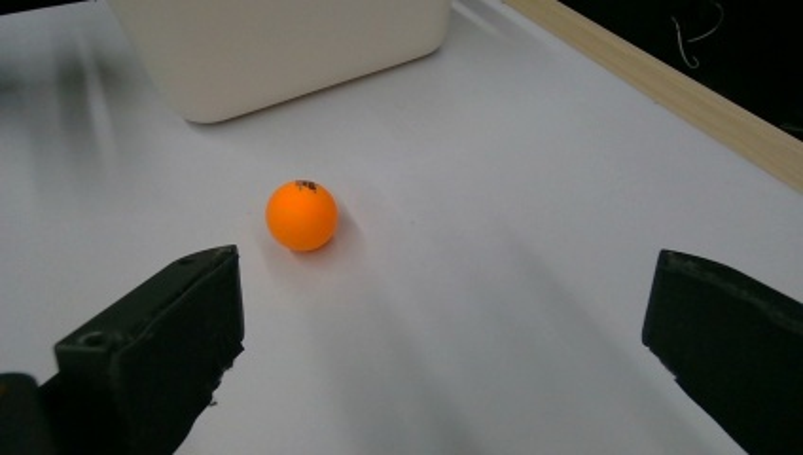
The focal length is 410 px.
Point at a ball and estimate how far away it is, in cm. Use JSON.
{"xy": [302, 217], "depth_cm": 21.9}
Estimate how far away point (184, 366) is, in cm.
6.2
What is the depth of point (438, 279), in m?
0.237
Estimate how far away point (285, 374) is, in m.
0.202
